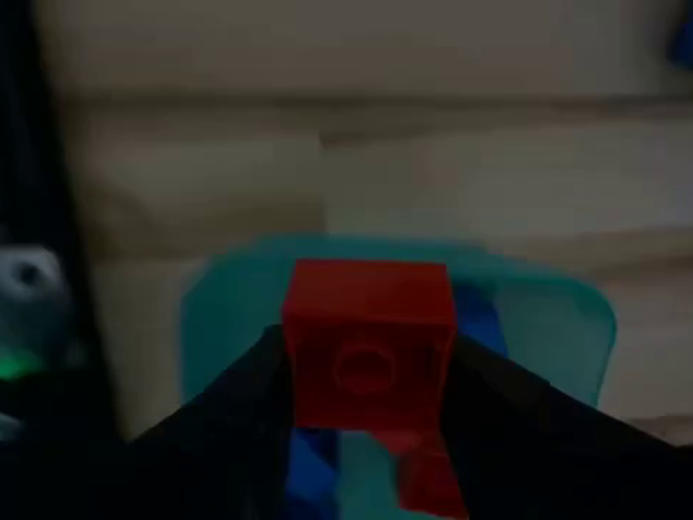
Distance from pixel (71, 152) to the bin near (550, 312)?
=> 8.4 in
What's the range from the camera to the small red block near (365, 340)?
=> 3.4 in
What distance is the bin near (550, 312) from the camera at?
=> 8.3 in
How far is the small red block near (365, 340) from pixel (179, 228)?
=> 5.1 in
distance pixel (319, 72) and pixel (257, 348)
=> 5.0 in
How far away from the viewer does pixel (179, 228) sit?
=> 7.5 in
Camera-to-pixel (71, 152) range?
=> 7.1 in
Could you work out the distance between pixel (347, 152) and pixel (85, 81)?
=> 4.1 in
